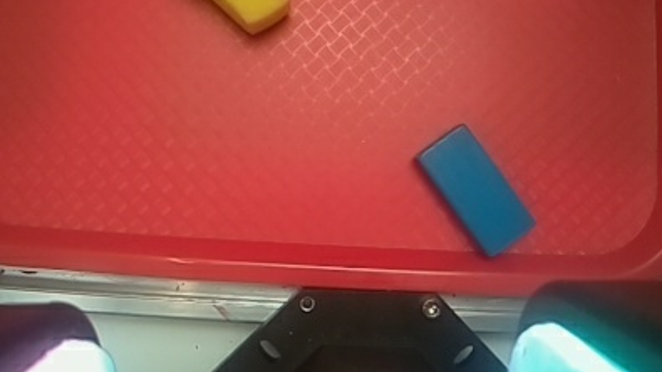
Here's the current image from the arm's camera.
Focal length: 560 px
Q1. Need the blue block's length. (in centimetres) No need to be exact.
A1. 6 centimetres

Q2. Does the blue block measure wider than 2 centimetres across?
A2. yes

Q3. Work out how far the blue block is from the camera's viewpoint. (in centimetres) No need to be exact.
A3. 27 centimetres

